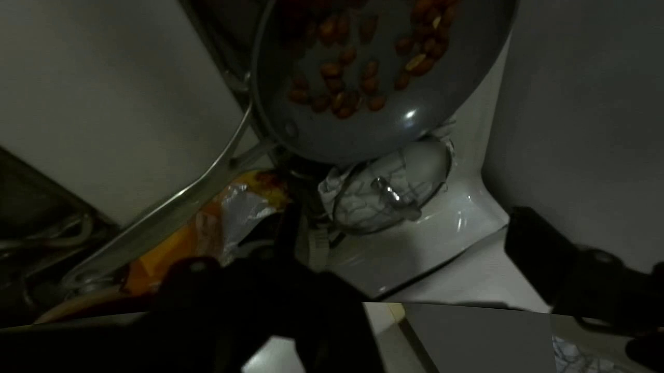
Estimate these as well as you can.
What's the distance from my viewpoint to pixel 347,130 (centimetres)? Digits only. -> 39.5
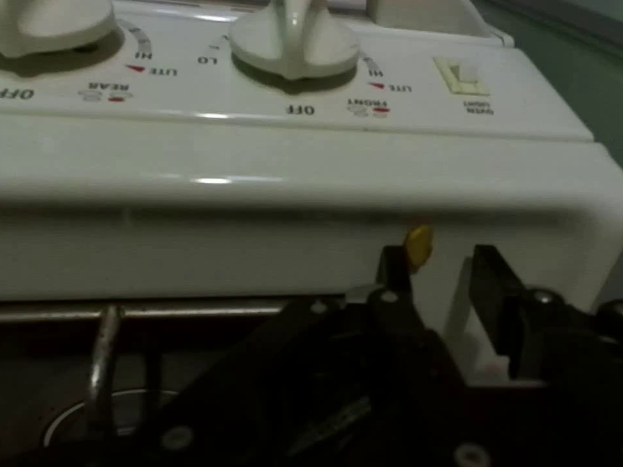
What's the distance from my viewpoint to pixel 10,183 (centimetres)? Digits only. -> 13.5
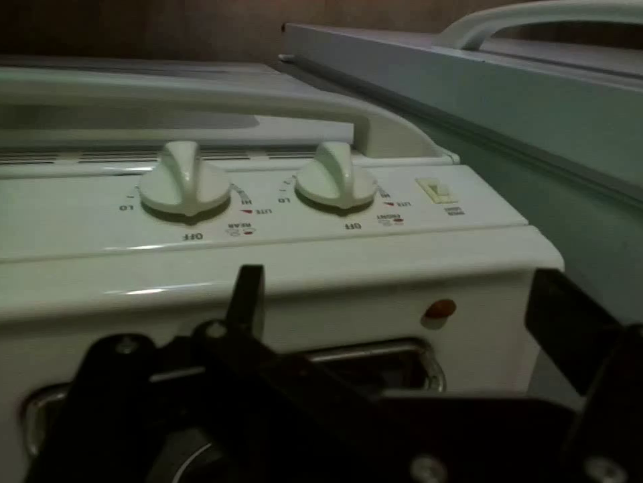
What's the distance from my viewpoint to pixel 414,87 (centimetres)? Digits only. -> 49.6
